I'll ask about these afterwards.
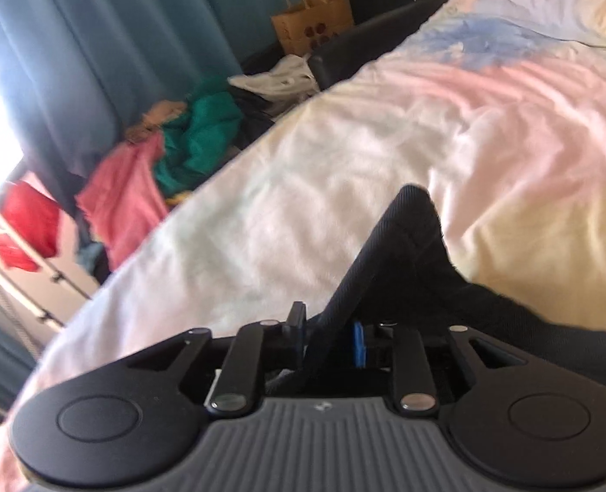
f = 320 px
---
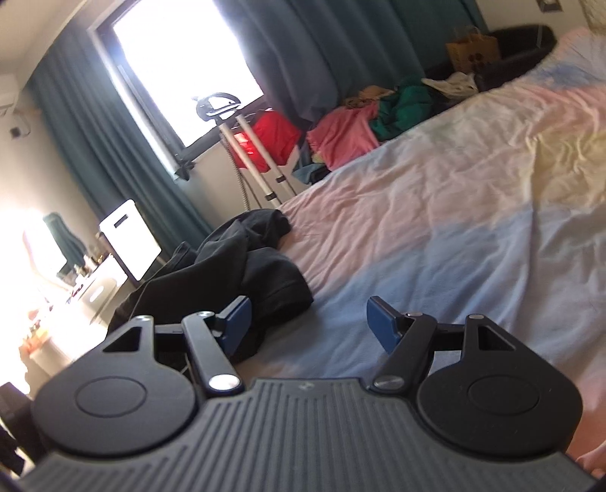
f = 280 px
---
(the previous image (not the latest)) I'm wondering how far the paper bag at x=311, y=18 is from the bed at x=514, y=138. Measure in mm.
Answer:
1124 millimetres.
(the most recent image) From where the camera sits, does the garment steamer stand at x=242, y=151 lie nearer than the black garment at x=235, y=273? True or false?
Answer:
False.
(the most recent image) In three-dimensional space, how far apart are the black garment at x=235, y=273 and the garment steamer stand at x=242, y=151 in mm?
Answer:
840 millimetres.
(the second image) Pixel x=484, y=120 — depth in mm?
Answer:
506 millimetres.
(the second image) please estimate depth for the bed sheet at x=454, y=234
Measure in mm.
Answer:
322 millimetres.
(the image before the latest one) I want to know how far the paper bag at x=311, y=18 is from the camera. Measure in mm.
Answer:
1011 millimetres.
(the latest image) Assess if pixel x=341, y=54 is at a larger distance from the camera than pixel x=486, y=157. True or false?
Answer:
True.
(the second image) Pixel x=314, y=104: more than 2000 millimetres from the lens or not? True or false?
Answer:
False.
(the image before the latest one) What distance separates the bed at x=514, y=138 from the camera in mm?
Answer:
212 millimetres.
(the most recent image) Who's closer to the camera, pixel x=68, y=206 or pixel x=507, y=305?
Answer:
Pixel x=507, y=305.
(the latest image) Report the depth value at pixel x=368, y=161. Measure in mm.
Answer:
605 millimetres.
